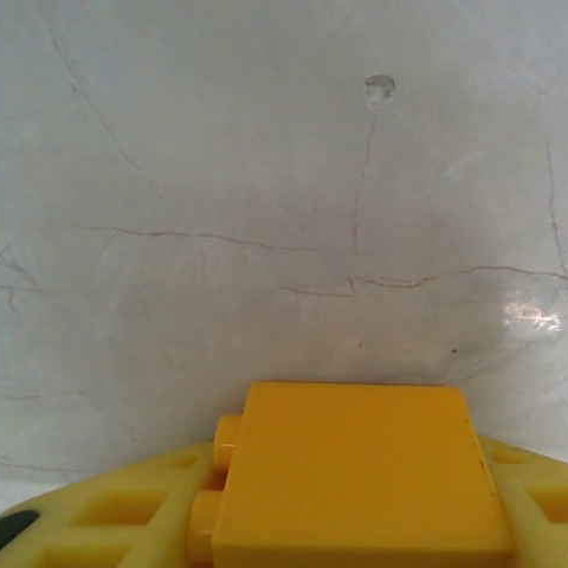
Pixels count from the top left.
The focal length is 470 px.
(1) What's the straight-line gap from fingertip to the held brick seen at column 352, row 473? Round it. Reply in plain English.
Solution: 1 inch, roughly.
